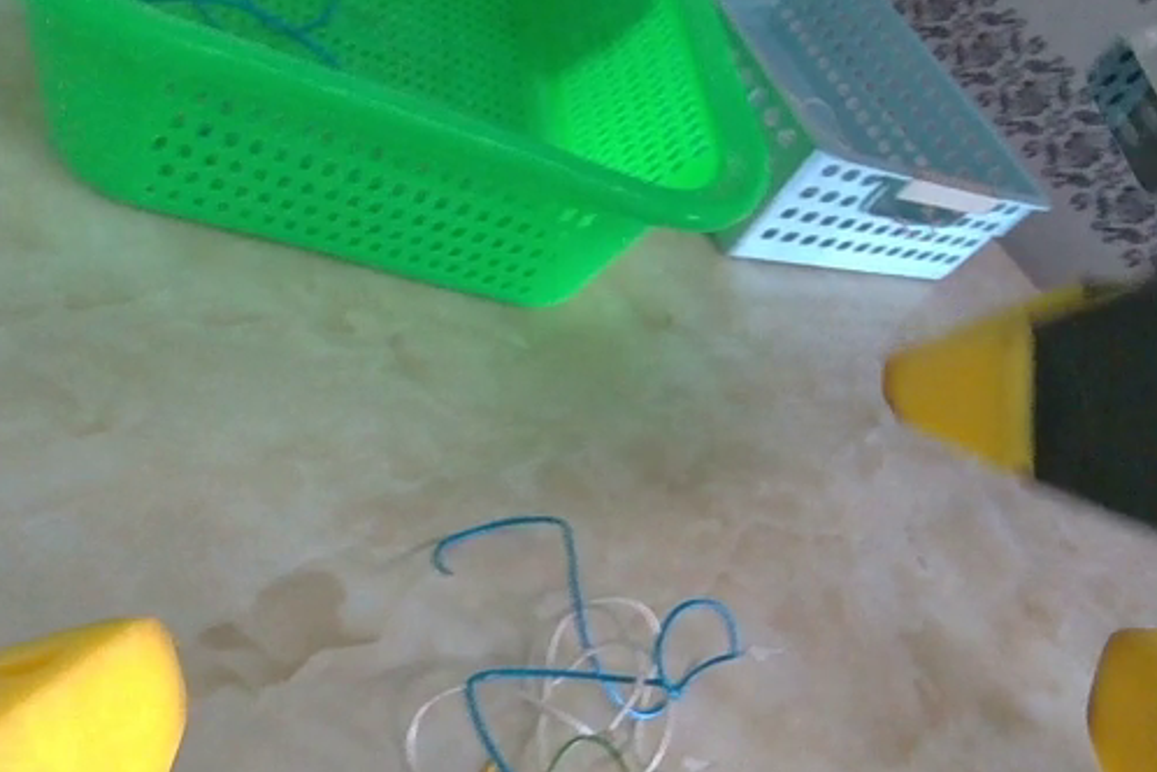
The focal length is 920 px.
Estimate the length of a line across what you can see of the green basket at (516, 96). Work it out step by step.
True size ≈ 25.3 cm
Opposite edges: (33, 38), (726, 38)
Size in pixels = 726 − 33 = 693 px
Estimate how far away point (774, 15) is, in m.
0.699
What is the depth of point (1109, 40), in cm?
68.9
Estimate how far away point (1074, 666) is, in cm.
40.6
